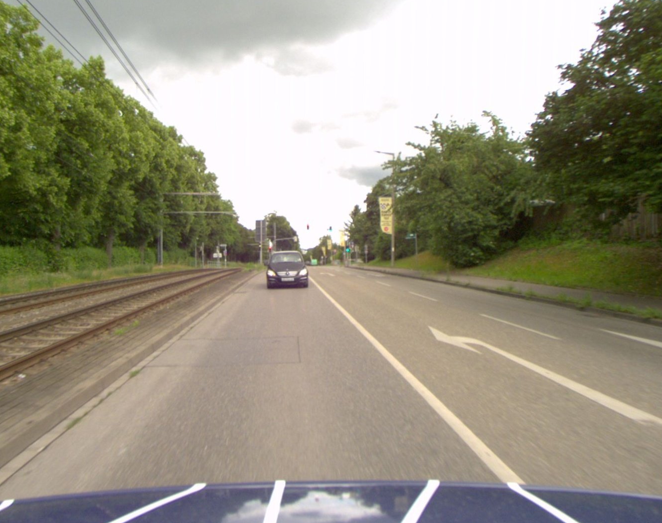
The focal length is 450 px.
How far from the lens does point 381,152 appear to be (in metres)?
44.4

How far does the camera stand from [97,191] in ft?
85.6

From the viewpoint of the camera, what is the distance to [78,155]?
24.7 metres

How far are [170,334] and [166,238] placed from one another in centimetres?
4147

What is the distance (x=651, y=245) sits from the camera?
18.7 metres

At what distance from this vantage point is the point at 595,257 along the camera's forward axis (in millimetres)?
20009

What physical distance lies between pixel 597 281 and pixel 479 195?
473 inches

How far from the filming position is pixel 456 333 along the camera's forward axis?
349 inches

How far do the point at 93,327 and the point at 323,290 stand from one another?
9.60 m

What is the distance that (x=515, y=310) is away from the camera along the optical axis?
1293 centimetres

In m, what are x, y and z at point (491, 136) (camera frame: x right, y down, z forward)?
(9.10, -7.27, 27.52)

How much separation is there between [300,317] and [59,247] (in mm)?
21018

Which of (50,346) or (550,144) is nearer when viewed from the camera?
(50,346)

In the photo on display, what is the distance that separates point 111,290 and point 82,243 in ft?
43.5

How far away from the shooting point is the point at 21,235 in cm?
2295

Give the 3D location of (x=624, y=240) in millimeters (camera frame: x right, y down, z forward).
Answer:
(12041, -905, 20478)

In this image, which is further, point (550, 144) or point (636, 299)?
point (636, 299)

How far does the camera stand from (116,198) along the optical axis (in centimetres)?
3302

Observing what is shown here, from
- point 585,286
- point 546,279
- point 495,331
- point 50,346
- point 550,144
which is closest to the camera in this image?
point 50,346

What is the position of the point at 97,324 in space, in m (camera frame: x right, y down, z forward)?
(-5.77, 1.55, 10.54)

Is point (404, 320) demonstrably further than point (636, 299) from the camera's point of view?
No

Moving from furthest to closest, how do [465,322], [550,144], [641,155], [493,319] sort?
[550,144] → [641,155] → [493,319] → [465,322]

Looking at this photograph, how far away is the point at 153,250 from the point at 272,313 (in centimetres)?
3613
